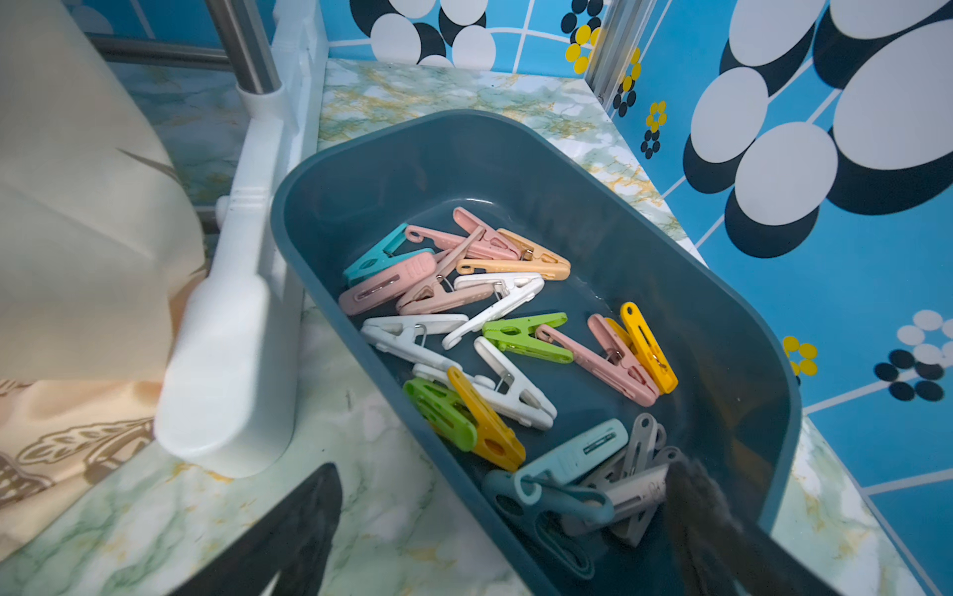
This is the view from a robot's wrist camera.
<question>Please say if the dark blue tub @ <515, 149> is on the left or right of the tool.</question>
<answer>right</answer>
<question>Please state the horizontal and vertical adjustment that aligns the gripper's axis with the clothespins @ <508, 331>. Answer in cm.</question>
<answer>1 centimetre right; 2 centimetres down</answer>
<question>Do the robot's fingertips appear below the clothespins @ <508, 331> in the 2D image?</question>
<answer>yep</answer>
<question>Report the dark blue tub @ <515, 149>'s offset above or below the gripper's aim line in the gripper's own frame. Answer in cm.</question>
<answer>7 centimetres up</answer>
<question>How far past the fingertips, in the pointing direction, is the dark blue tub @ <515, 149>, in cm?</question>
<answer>19 centimetres</answer>
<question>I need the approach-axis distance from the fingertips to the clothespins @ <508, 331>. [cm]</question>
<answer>11 centimetres</answer>
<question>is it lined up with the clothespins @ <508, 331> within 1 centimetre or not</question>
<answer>nope</answer>
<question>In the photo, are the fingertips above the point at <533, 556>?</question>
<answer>yep</answer>
